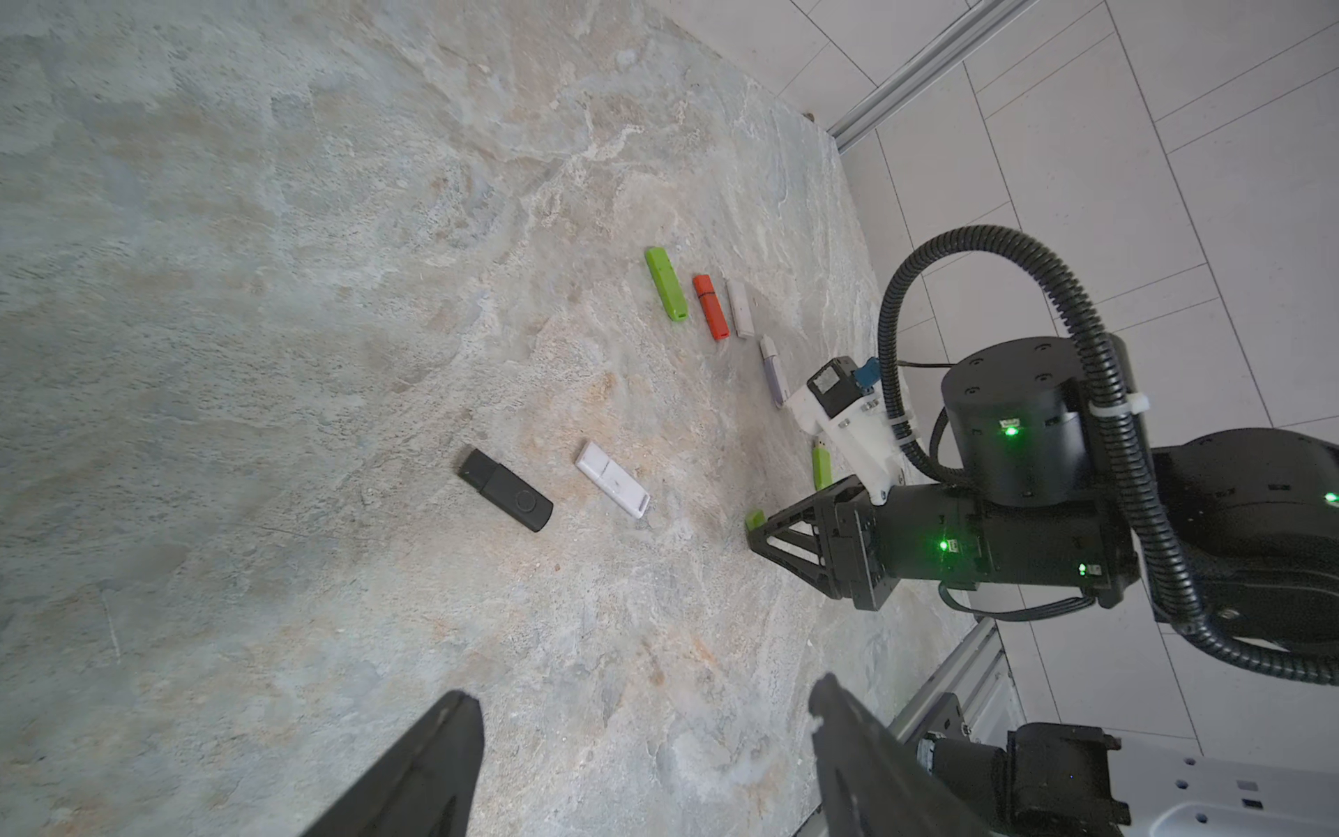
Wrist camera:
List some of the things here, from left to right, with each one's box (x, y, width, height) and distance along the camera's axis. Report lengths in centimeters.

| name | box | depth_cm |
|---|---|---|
| black usb stick | [459, 449, 94, 83] | 24.2 |
| white usb stick | [576, 441, 74, 78] | 29.0 |
| green usb stick | [646, 247, 42, 75] | 36.7 |
| red usb stick | [693, 275, 36, 66] | 39.8 |
| white usb stick | [727, 279, 28, 59] | 42.6 |
| white usb stick | [759, 335, 32, 74] | 43.6 |

